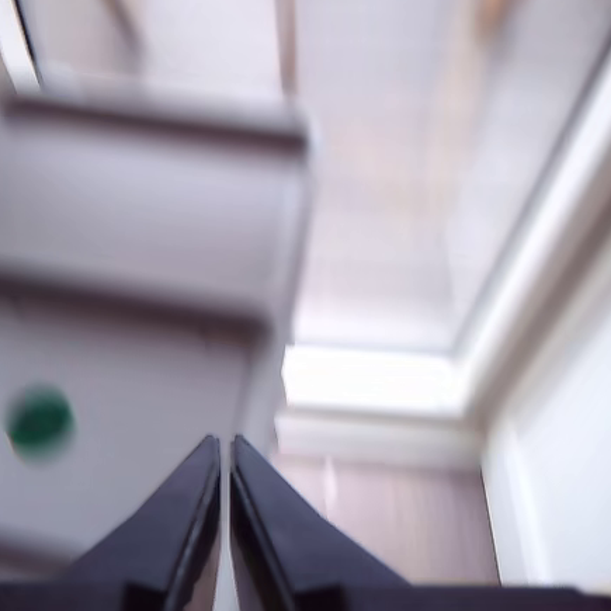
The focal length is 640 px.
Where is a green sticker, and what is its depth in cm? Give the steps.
Position in the image: (41, 417)
Endpoints: (8, 431), (71, 410)
Size in pixels = √((71 − 8)² + (431 − 410)²) = 66 px
Physical size ≈ 3.4 cm
Depth = focal length × physical size ÷ size in pixels = 640 × 3.4 ÷ 66 = 33.0 cm
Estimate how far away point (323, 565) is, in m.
0.082
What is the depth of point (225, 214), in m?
0.405
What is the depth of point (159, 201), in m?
0.412
